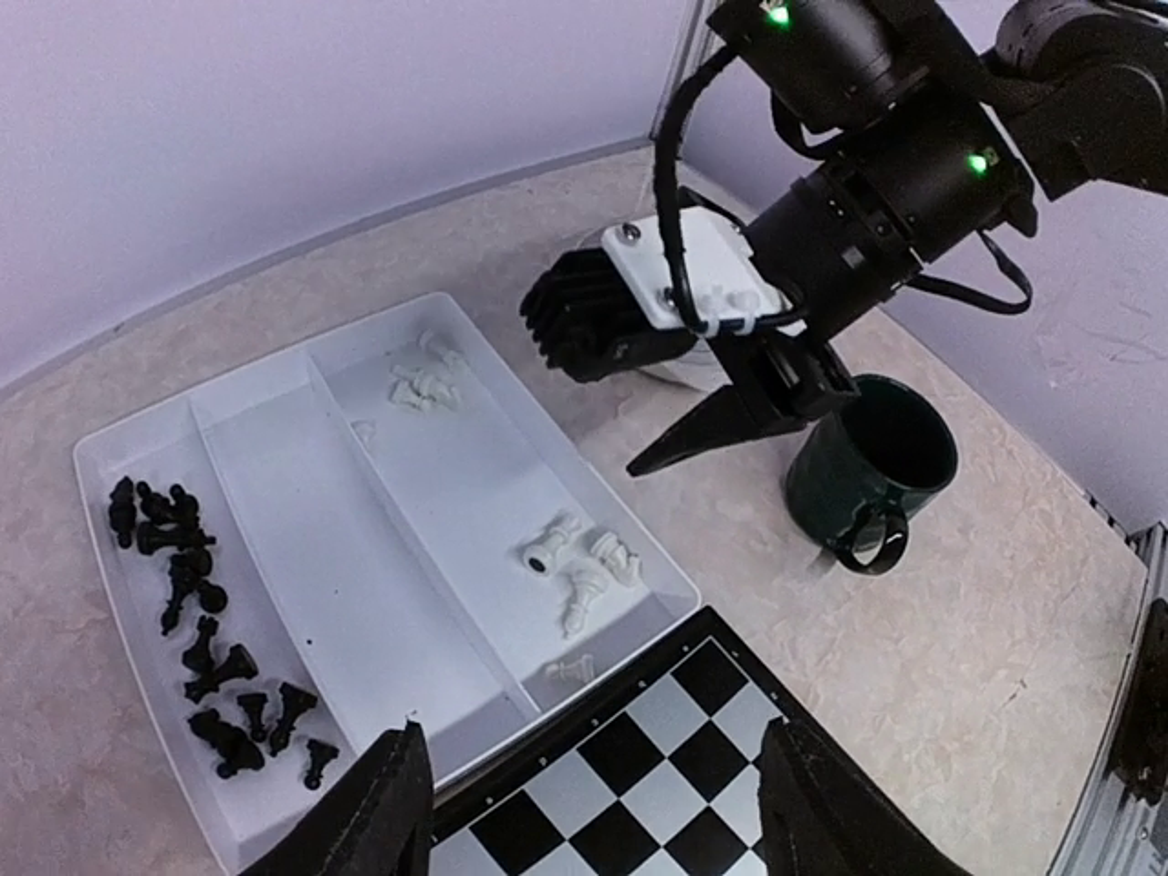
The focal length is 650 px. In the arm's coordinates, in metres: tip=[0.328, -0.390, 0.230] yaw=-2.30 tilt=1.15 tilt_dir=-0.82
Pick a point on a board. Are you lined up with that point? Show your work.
Board: pixel (630, 769)
Going straight down, the gripper lands at: (503, 837)
Gap right in the picture ~ 0.059 m
Gap up in the picture ~ 0.034 m
Picture right, in the arm's axes = (cos(yaw), sin(yaw)) = (cos(-2.30), sin(-2.30)) = (-0.666, -0.746)
Picture up, in the arm's axes = (-sin(yaw), cos(yaw)) = (0.746, -0.666)
Move = gap right * picture right + gap up * picture up = 0.059 * (-0.666, -0.746) + 0.034 * (0.746, -0.666) = (-0.014, -0.067) m
Target = tip + move = (0.328, -0.390) + (-0.014, -0.067) = (0.314, -0.457) m
Distance to move = sqrt((-0.014)**2 + (-0.067)**2) = 0.068 m
Lined up (within 0.02 m)? 0.068 >= 0.02, so no
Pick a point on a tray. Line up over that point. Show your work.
Tray: pixel (311, 511)
Going straight down, the gripper lands at: (503, 837)
Gap right in the picture ~ -0.118 m
Gap up in the picture ~ 0.167 m
Picture right, in the arm's axes = (cos(yaw), sin(yaw)) = (cos(-2.30), sin(-2.30)) = (-0.666, -0.746)
Picture up, in the arm's axes = (-sin(yaw), cos(yaw)) = (0.746, -0.666)
Move = gap right * picture right + gap up * picture up = -0.118 * (-0.666, -0.746) + 0.167 * (0.746, -0.666) = (0.203, -0.023) m
Target = tip + move = (0.328, -0.390) + (0.203, -0.023) = (0.531, -0.413) m
Distance to move = sqrt(0.203**2 + (-0.023)**2) = 0.204 m
Lined up already (within 0.02 m)? 0.204 >= 0.02, so no
